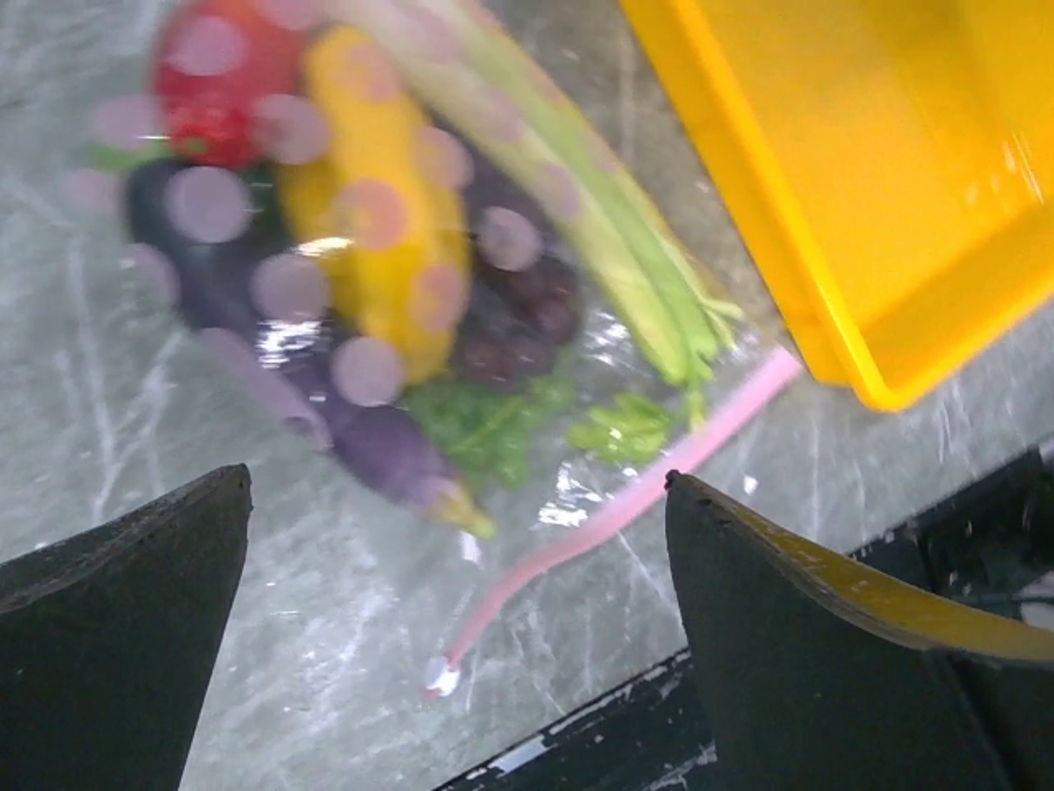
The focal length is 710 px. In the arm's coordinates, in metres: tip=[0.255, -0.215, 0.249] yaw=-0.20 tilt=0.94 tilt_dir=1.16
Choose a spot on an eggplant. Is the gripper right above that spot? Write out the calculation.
Eggplant: at (242, 287)
Where the gripper would land: (374, 450)
Offset right in the image ≈ -0.051 m
Offset up in the image ≈ 0.060 m
Image right, in the arm's axes = (cos(yaw), sin(yaw)) = (cos(-0.20), sin(-0.20)) = (0.980, -0.199)
Image up, in the arm's axes = (-sin(yaw), cos(yaw)) = (0.199, 0.980)
Move = offset right × image right + offset up × image up = -0.051 × (0.980, -0.199) + 0.060 × (0.199, 0.980) = (-0.038, 0.069) m
Target = tip + move = (0.255, -0.215) + (-0.038, 0.069) = (0.217, -0.146) m
Distance to move = √((-0.038)² + 0.069²) = 0.079 m
Lined up (within 0.02 m)? 0.079 ≥ 0.02, so no
